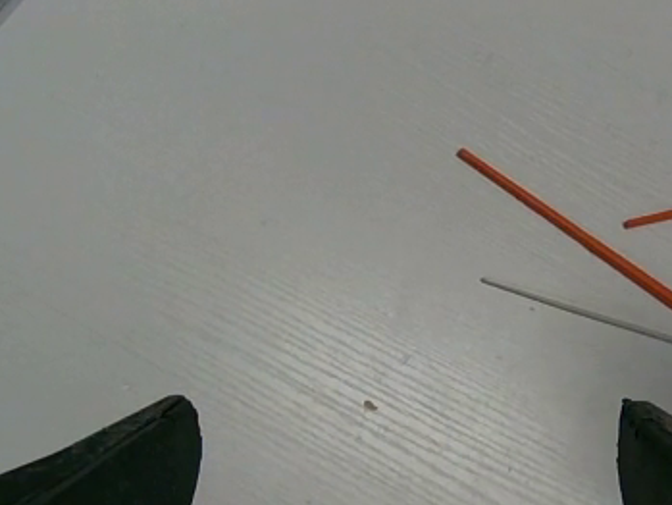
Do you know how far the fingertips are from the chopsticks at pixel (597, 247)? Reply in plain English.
About 29 cm.
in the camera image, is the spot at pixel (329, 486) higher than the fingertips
No.
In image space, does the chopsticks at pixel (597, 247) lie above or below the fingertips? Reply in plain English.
The chopsticks at pixel (597, 247) appears above the fingertips in the image.
